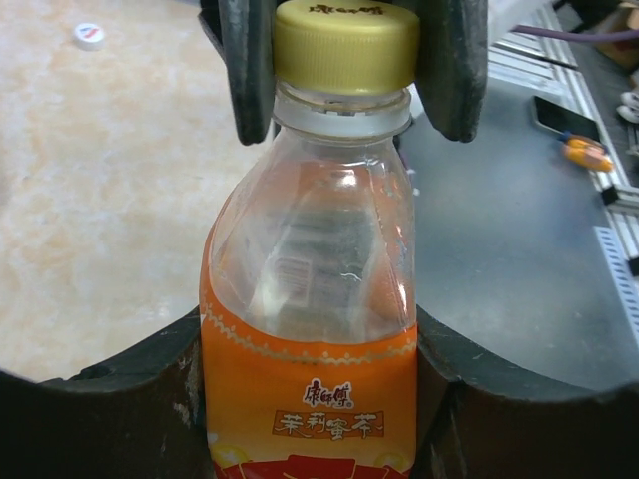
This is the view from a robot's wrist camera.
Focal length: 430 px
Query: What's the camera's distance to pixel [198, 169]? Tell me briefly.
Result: 48.2 centimeters, roughly.
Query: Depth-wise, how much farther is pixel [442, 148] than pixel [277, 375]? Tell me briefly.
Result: Approximately 54.3 centimeters.
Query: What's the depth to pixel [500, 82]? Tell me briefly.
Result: Close to 76.3 centimeters.
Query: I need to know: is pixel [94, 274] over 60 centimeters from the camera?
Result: No
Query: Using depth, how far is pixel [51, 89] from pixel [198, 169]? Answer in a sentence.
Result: My estimate is 18.0 centimeters.
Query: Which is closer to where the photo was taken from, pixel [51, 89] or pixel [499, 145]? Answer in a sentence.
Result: Pixel [51, 89] is closest.
